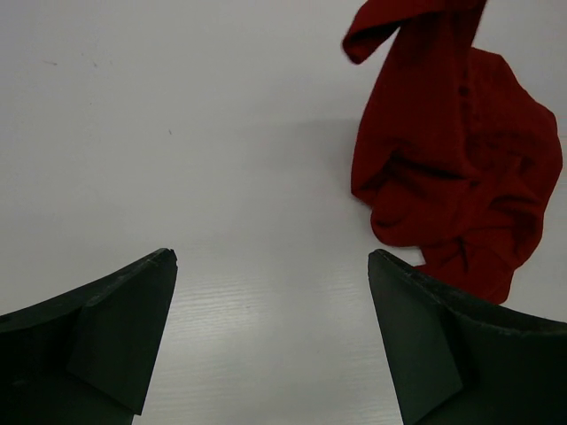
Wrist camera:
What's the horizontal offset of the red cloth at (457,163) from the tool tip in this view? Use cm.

right 17.4 centimeters

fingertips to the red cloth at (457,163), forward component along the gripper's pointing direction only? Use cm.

17.1 centimeters

